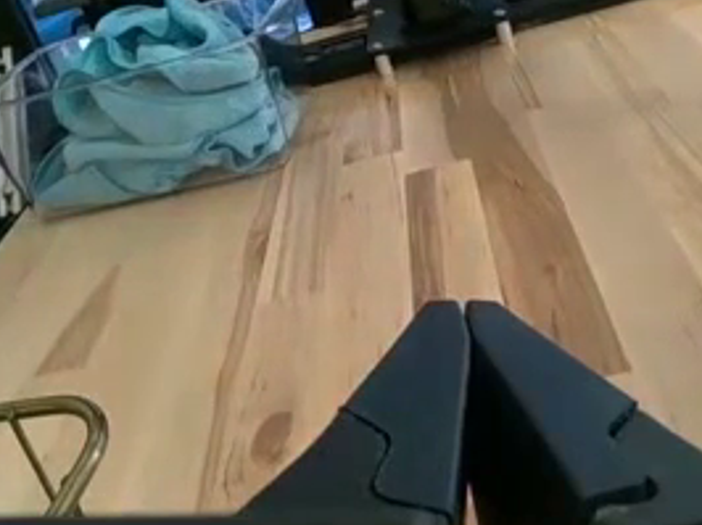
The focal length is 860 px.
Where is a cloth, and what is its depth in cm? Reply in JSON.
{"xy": [172, 106], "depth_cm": 59.9}
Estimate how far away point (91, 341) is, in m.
0.484
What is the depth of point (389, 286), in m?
0.450
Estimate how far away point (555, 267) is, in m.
0.423
